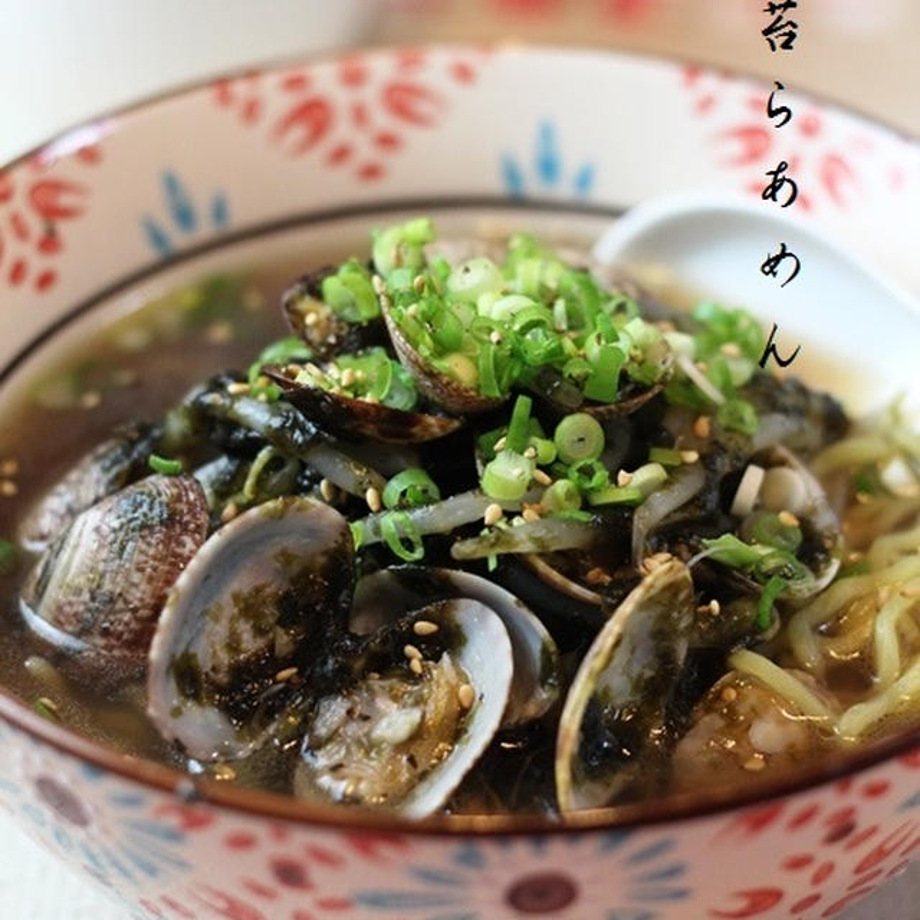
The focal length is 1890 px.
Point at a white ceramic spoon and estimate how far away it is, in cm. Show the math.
Pixel: (804, 309)
Endpoints: (628, 212), (919, 364)
Apparent size = sqrt((919 - 628)^2 + (364 - 212)^2) = 328 px
Physical size ≈ 6.4 cm
Depth = focal length * physical size / apparent size = 1890 * 6.4 / 328 = 36.9 cm
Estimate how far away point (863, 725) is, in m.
0.28
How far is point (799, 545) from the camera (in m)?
0.30
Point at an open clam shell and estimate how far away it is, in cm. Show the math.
Pixel: (247, 624)
Endpoints: (178, 742), (319, 503)
Apparent size = sqrt((319 - 178)^2 + (742 - 503)^2) = 277 px
Physical size ≈ 4.0 cm
Depth = focal length * physical size / apparent size = 1890 * 4.0 / 277 = 27.3 cm
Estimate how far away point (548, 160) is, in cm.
39.4
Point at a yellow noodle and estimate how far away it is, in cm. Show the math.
Pixel: (781, 683)
Endpoints: (735, 653), (833, 719)
Apparent size = sqrt((833 - 735)^2 + (719 - 653)^2) = 118 px
Physical size ≈ 1.8 cm
Depth = focal length * physical size / apparent size = 1890 * 1.8 / 118 = 28.8 cm
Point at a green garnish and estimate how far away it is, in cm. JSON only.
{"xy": [351, 292], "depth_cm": 30.7}
